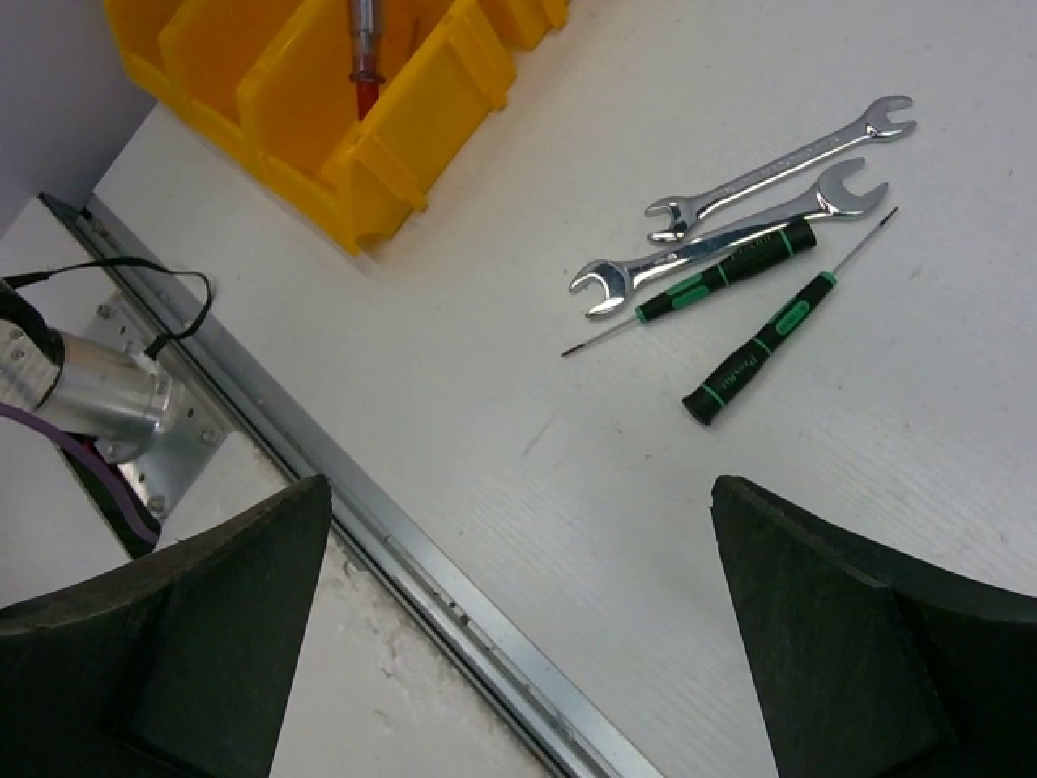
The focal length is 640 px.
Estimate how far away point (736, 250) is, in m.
0.346
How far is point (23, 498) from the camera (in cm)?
50.9
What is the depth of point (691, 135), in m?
0.376
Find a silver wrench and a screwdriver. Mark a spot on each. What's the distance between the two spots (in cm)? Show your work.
Silver wrench: at (872, 125), depth ≈ 33.5 cm
Screwdriver: at (739, 368), depth ≈ 31.5 cm
Offset in the image plane ≈ 15.2 cm
Depth offset = 33.5 - 31.5 = 2.0 cm
Total distance = √(offset in the image plane² + depth offset²) = √(15.2² + 2.0²) = 15.3 cm
